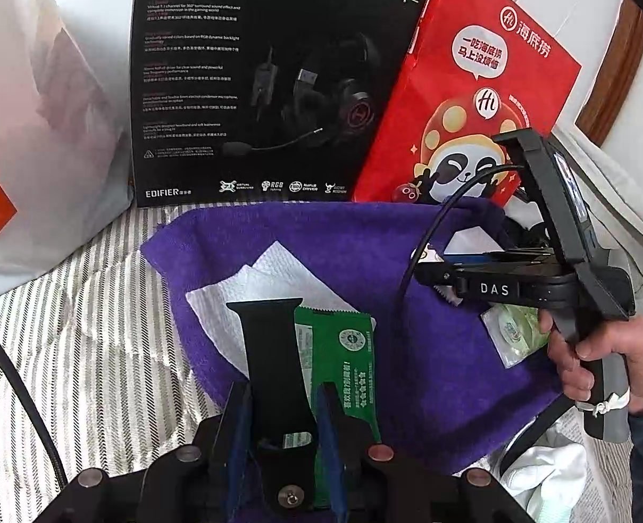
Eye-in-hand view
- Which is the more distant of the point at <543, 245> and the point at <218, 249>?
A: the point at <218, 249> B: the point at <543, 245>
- B
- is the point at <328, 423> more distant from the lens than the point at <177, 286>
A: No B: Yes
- A
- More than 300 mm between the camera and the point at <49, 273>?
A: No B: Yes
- A
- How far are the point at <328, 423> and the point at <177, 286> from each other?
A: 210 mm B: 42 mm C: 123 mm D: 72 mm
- C
